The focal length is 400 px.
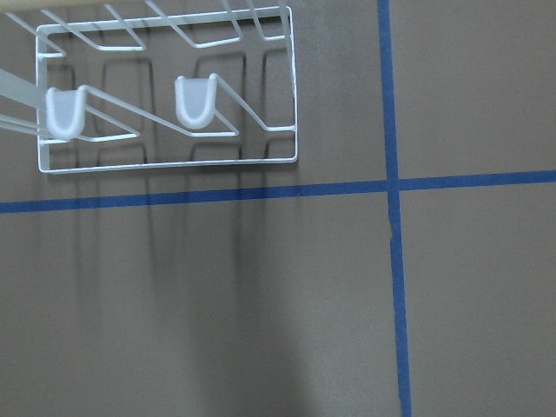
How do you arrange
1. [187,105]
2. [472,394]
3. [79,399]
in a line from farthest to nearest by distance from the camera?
1. [79,399]
2. [472,394]
3. [187,105]

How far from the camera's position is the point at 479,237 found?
0.338 metres

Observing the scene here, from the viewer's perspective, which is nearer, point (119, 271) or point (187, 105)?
point (187, 105)

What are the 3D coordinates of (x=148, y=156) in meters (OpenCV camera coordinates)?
(-0.117, -0.045, 0.360)

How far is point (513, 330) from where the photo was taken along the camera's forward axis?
33.5 cm

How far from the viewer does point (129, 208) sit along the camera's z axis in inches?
14.22

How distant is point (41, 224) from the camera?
0.367 metres

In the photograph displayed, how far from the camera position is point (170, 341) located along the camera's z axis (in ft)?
1.167

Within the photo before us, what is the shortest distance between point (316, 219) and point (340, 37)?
0.160m

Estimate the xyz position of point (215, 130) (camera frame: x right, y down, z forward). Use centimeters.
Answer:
(-5.7, -6.8, 35.6)

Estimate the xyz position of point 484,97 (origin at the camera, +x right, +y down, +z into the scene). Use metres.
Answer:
(0.174, -0.093, 0.340)

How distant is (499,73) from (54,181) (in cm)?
40.3

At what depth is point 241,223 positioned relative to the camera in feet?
1.160

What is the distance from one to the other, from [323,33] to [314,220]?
0.537 feet

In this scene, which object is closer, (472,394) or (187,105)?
(187,105)

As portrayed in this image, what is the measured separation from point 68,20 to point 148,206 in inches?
7.44

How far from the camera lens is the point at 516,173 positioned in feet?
1.107

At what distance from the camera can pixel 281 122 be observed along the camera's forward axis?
0.353 meters

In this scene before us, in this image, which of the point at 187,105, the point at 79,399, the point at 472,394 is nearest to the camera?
the point at 187,105

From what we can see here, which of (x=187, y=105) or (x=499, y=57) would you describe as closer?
(x=187, y=105)

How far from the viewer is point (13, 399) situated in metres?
0.365

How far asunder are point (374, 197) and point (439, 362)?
0.149 metres

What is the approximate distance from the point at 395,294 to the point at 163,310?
203 millimetres
